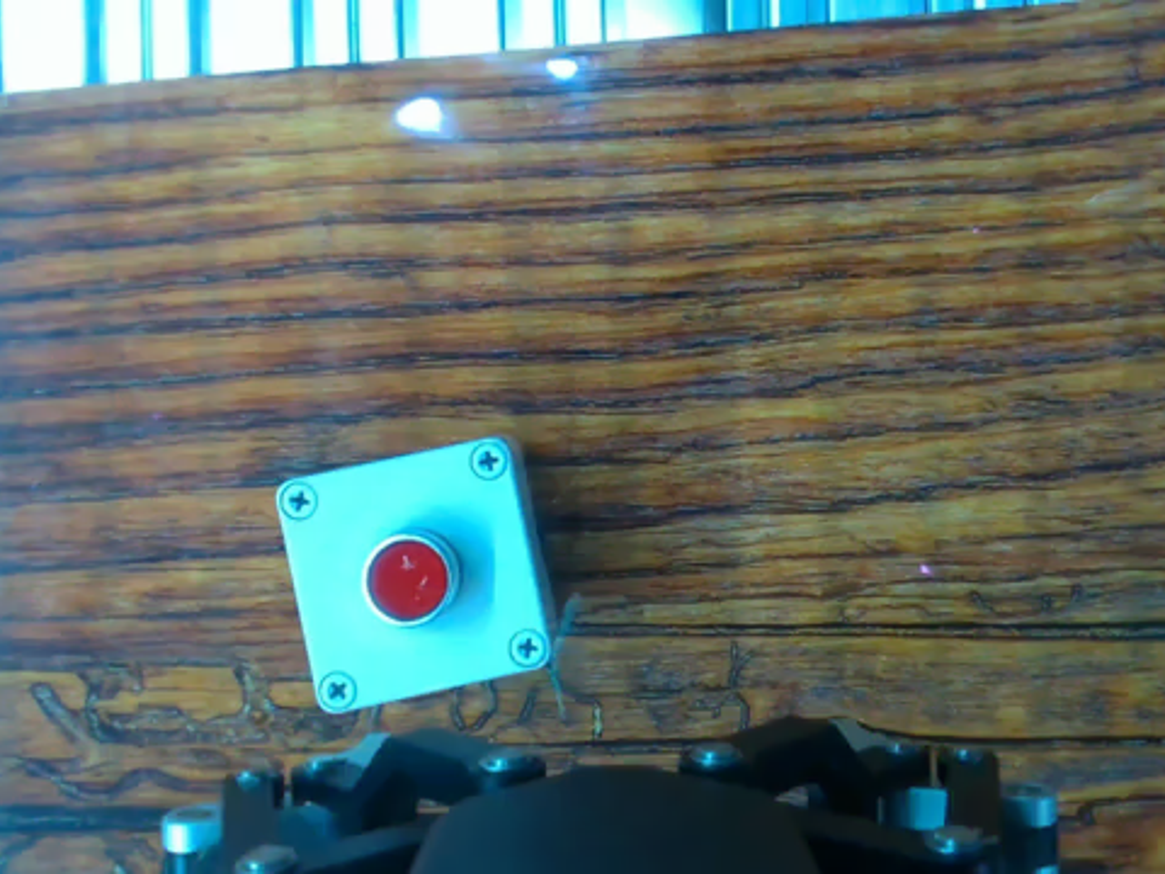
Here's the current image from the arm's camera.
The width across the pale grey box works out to 7.3 centimeters.
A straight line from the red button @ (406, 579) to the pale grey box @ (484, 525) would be 2.8 centimeters long.
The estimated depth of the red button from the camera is 31.5 centimeters.
